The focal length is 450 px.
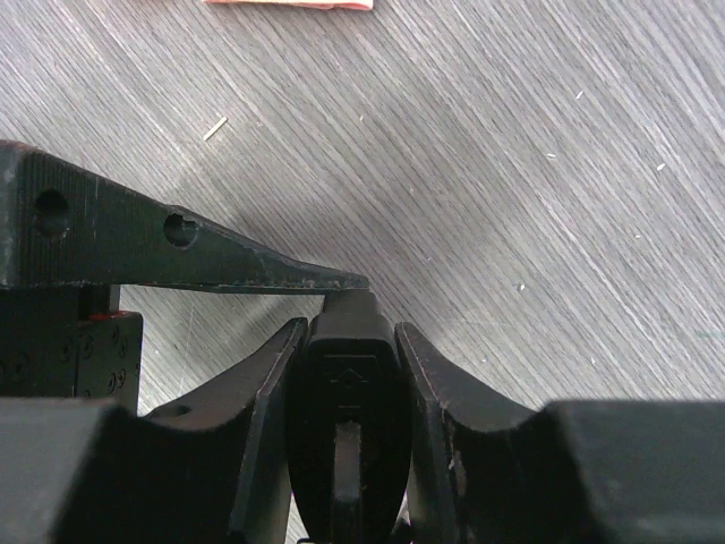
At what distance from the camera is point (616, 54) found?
0.148m

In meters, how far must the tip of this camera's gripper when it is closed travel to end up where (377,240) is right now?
0.038

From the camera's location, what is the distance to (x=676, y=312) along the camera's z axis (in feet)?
0.537

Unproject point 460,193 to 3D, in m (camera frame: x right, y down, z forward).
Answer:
(0.038, -0.030, 0.161)

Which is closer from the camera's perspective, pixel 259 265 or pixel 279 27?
pixel 259 265

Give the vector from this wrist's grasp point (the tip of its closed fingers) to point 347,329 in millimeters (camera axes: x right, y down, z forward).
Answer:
(0, -5, -41)

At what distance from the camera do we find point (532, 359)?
0.564 ft

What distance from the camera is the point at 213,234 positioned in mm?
103

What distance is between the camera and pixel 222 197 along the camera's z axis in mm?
169

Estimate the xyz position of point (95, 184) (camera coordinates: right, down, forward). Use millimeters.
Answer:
(-48, -17, 82)

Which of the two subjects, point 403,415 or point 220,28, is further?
point 220,28

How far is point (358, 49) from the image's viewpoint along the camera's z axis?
0.506ft

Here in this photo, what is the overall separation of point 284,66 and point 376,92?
0.111 ft

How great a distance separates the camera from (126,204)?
0.087 m

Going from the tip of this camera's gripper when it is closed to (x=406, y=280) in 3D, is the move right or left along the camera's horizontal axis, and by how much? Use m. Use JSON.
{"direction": "right", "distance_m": 0.021}

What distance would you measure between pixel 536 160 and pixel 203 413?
0.452ft

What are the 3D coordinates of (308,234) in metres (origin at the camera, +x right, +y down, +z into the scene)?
(-0.018, -0.016, 0.169)

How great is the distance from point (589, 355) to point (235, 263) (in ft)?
0.453

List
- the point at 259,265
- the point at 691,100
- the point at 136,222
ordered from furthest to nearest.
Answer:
1. the point at 691,100
2. the point at 259,265
3. the point at 136,222

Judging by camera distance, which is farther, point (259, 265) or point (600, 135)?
point (600, 135)

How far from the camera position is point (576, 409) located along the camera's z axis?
0.035m

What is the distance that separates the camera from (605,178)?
156mm

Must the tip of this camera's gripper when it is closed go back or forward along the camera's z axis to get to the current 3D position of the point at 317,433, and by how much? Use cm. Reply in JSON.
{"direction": "back", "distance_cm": 5.1}

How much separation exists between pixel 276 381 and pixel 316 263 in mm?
81

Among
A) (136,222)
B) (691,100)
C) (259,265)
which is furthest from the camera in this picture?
(691,100)

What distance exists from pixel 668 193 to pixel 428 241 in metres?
0.086

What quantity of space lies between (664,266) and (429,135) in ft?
0.322
